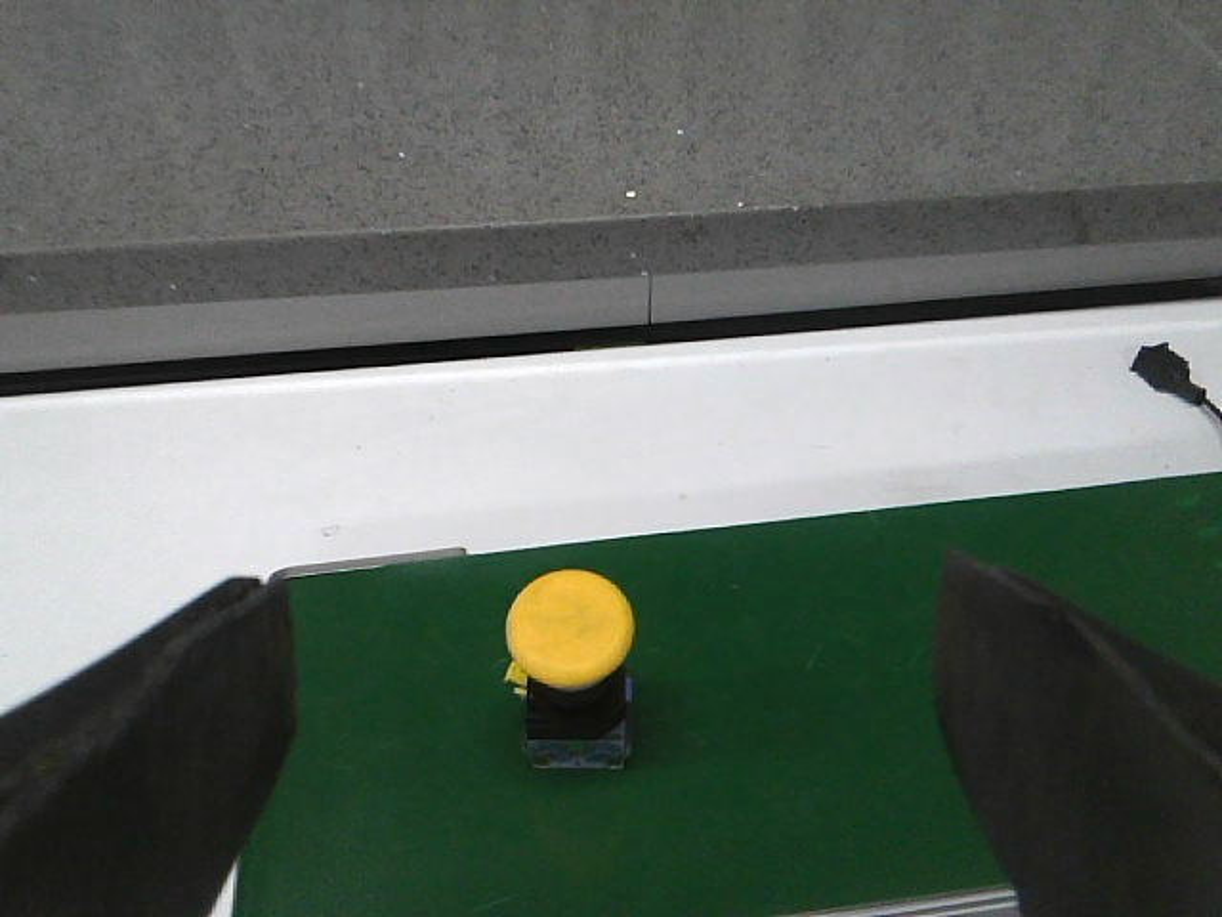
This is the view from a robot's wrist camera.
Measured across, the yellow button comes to 37 mm.
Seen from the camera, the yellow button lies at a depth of 277 mm.
